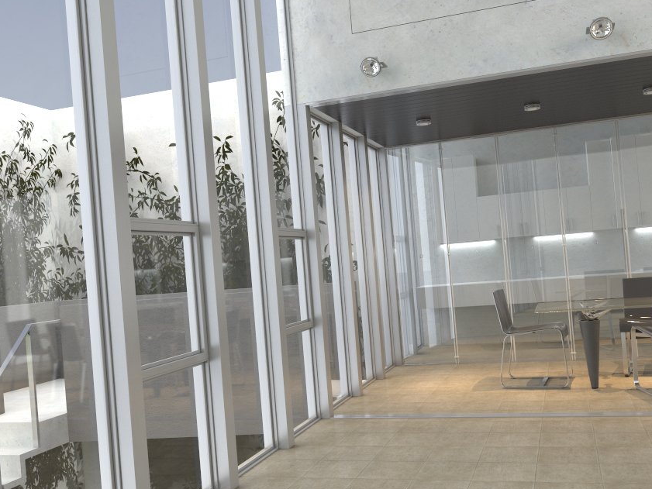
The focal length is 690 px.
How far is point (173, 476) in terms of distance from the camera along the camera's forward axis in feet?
12.3

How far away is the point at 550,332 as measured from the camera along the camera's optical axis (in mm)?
7843

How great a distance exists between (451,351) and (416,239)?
4.63 ft

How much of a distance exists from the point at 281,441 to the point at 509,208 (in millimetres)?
4348

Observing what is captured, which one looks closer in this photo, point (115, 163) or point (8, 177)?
point (8, 177)

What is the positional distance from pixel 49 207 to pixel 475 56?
363 cm

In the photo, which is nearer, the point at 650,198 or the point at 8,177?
the point at 8,177

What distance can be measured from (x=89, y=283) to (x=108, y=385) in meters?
0.50

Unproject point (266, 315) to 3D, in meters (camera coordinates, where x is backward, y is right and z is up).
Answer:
(-5.01, -0.43, -0.51)

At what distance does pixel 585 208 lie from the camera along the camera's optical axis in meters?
7.73

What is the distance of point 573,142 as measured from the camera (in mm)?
7768

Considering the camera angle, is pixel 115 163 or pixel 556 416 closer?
pixel 115 163

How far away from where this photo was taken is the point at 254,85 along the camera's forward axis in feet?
16.6

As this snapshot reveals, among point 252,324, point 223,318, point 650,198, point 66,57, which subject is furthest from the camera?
point 650,198

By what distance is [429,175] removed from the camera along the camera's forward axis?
27.2 ft

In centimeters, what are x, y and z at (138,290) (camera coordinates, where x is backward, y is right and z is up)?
(-359, -97, -24)

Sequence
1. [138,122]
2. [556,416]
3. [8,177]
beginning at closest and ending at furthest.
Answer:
1. [8,177]
2. [138,122]
3. [556,416]

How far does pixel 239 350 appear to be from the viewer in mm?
4605

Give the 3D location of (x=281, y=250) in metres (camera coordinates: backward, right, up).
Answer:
(-5.43, -0.35, -0.05)

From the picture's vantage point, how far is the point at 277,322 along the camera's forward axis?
499 cm

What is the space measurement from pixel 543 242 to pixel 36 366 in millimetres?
6246

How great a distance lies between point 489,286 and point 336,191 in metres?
2.48

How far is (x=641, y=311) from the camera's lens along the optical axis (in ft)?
22.9
